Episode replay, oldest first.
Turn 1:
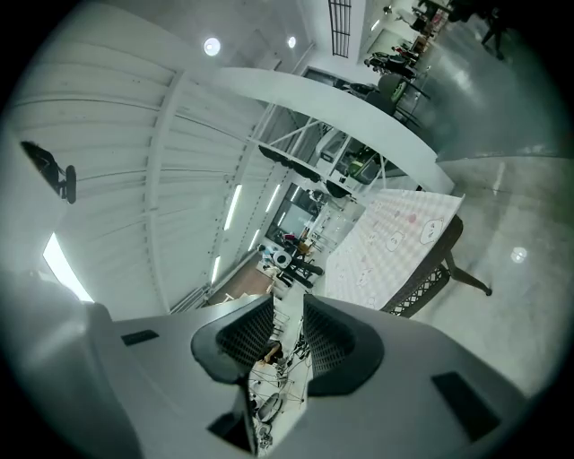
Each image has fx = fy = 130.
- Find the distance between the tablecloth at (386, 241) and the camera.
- Approx. 0.47 m
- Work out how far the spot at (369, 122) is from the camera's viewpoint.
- Approx. 0.81 m
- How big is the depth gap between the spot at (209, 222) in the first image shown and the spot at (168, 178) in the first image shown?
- Approx. 1.59 m
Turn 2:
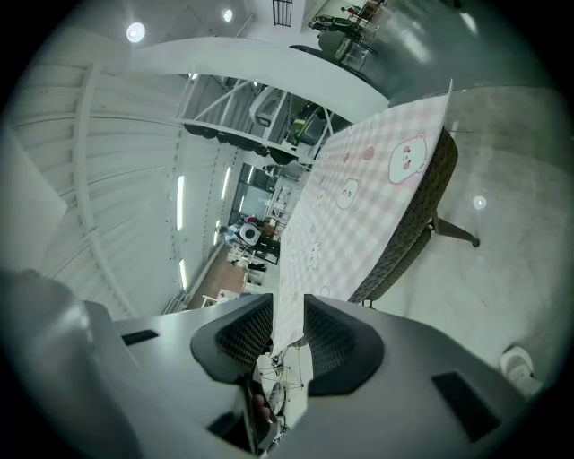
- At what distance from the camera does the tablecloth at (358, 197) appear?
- Approx. 0.25 m
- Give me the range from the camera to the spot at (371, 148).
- Approx. 0.24 m
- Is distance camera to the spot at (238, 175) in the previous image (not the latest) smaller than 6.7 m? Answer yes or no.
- Yes
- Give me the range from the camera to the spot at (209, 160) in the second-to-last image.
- Approx. 2.14 m
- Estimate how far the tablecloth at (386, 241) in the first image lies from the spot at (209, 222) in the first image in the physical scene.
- Approx. 3.58 m
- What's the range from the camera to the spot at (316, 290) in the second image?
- Approx. 0.29 m
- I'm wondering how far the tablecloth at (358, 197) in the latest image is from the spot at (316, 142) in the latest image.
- Approx. 1.08 m
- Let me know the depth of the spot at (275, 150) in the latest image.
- Approx. 1.13 m
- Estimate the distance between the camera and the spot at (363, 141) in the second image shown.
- Approx. 0.28 m
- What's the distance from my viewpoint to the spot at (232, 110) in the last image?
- Approx. 0.95 m
